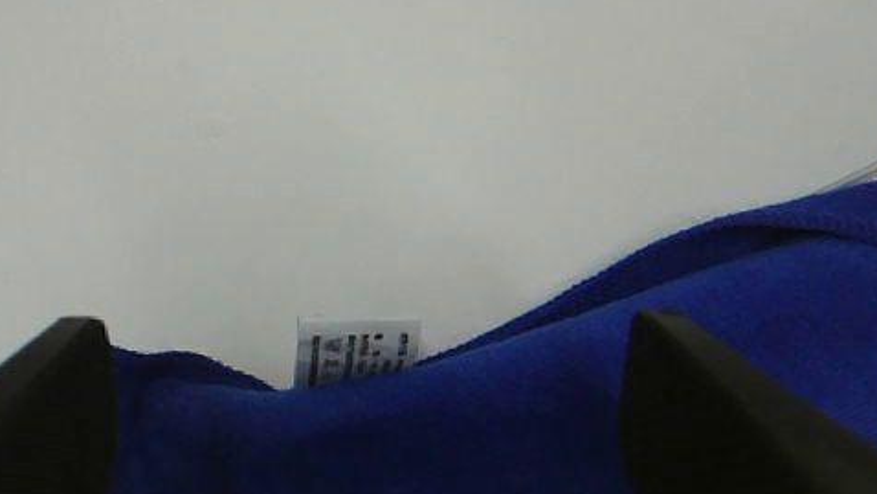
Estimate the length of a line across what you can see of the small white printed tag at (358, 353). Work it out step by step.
Physical span ≈ 2.9 cm
Opposite edges: (297, 355), (418, 352)
Span in the image = √((418 − 297)² + (355 − 352)²) = 121 px
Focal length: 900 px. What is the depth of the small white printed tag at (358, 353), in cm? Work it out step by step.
Distance from the camera = focal length × physical span ÷ span in the image = 900 × 2.9 ÷ 121 = 21.6 cm
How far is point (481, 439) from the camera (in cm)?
19.9
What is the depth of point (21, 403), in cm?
9.2
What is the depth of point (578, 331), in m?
0.210
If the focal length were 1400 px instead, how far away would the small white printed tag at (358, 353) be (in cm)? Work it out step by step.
Distance from the camera = focal length × physical span ÷ span in the image = 1400 × 2.9 ÷ 121 = 33.6 cm
